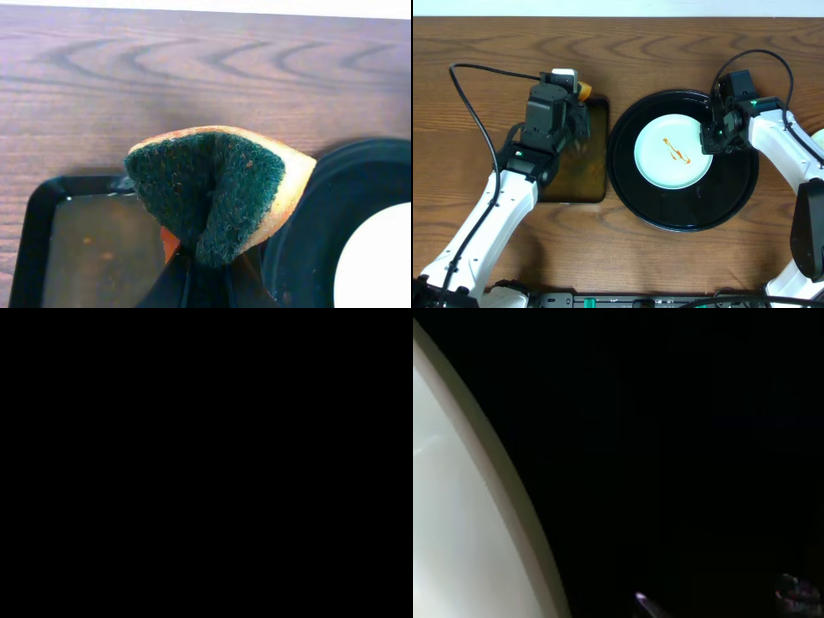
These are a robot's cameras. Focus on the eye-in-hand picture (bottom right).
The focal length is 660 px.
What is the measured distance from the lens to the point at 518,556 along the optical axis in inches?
4.51

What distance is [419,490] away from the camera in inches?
4.42

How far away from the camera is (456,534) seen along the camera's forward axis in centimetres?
11.4

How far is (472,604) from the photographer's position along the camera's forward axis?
0.12 metres

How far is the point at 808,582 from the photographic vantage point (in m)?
0.12

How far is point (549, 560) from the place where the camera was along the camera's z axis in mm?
122

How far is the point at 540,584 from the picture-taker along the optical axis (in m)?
0.12

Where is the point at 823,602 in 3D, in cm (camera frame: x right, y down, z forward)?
(3.8, 2.6, 12.3)

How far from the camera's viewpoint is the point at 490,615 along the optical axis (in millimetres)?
115

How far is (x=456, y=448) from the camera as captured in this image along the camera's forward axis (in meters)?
0.11
